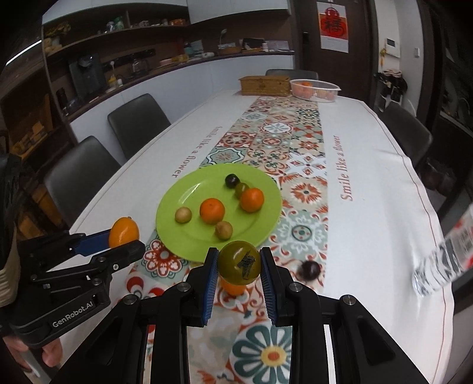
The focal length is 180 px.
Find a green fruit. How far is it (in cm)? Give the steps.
Location: (239, 261)
Opposite edges: (239, 240), (239, 285)
Apparent span = 285 - 240 = 45 px
Physical span: about 2.9 cm
Distance from the camera = focal length * physical span / apparent span = 180 * 2.9 / 45 = 11.6 cm
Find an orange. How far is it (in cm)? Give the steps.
Location: (212, 209)
Opposite edges: (212, 198), (212, 224)
Apparent span = 224 - 198 = 26 px
Physical span: about 4.1 cm
Distance from the camera = focal length * physical span / apparent span = 180 * 4.1 / 26 = 28.4 cm
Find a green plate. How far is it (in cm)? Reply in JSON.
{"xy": [189, 240], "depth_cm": 27.2}
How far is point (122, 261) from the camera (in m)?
0.116
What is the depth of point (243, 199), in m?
0.287
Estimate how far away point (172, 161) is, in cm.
46.4
